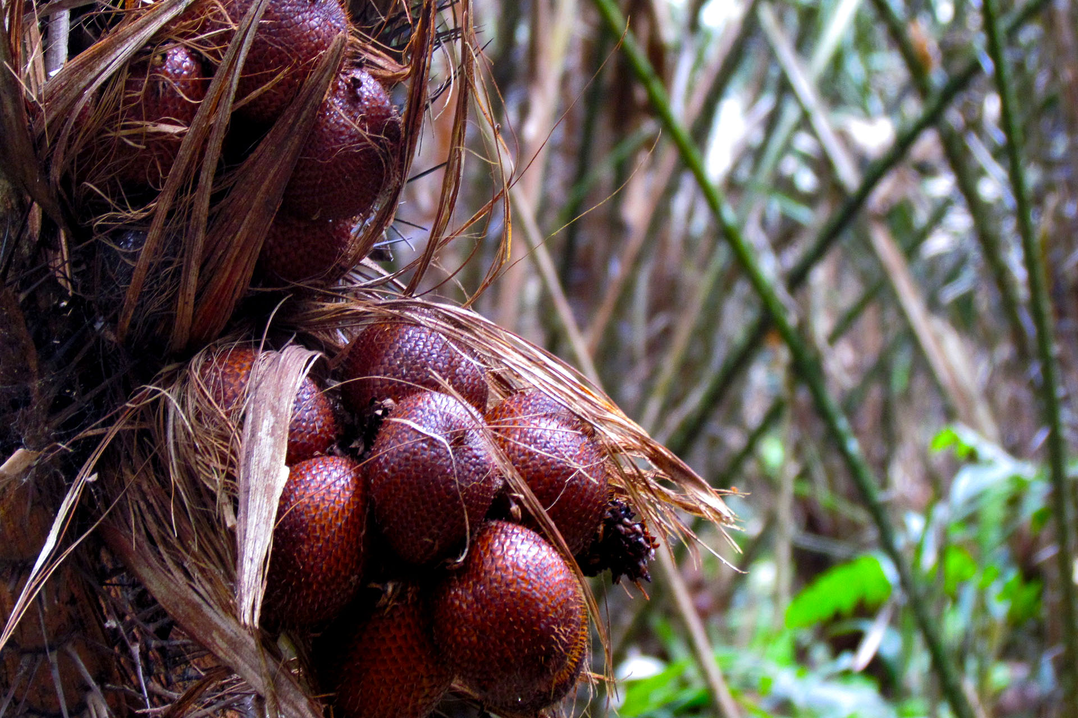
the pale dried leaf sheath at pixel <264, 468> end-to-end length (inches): 3.8
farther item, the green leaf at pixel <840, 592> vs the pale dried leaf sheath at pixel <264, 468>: green leaf
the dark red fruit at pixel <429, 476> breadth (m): 0.050
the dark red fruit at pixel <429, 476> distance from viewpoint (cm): 47.7
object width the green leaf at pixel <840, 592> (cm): 5.9
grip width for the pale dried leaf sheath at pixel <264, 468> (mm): 16
